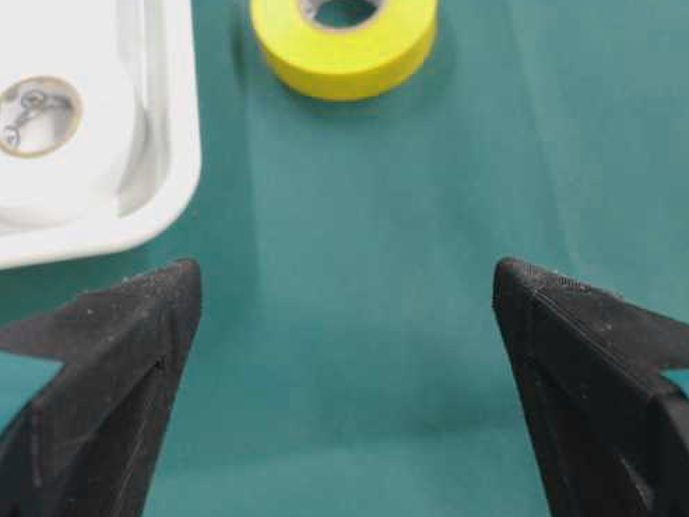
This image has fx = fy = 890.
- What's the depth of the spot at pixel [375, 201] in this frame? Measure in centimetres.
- It's roughly 31.3 cm from the lens.
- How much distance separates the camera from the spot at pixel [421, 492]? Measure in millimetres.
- Somewhere near 271 mm.
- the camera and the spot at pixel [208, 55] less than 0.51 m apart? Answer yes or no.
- Yes
